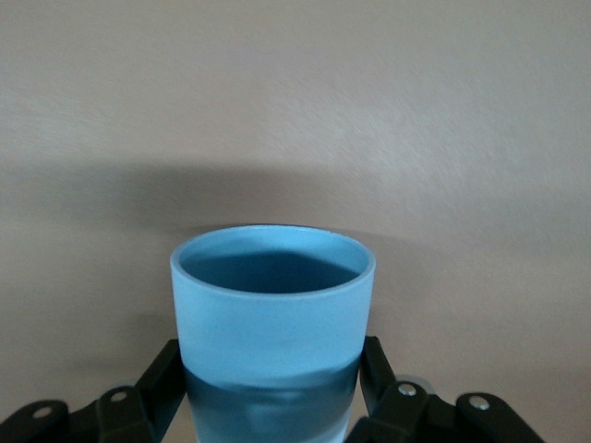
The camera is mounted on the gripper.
pixel of the cup	x=272, y=323
point x=553, y=116 depth value	166 millimeters
straight-line distance point x=372, y=261 to point x=540, y=423	150 millimeters
